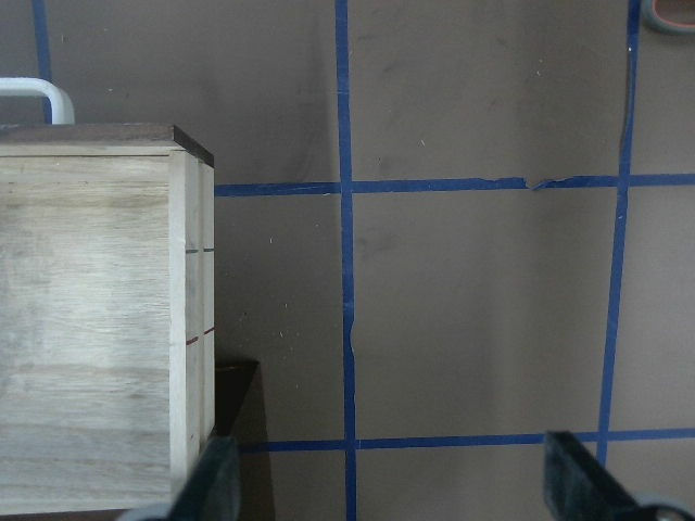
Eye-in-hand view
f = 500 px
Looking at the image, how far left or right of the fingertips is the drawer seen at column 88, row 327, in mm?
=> 184 mm left.
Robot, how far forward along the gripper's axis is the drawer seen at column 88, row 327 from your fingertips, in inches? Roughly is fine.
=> 7 in.
